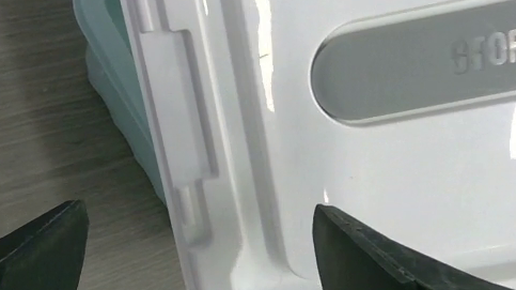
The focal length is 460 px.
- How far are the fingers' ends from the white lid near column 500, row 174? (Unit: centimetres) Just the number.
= 12.2
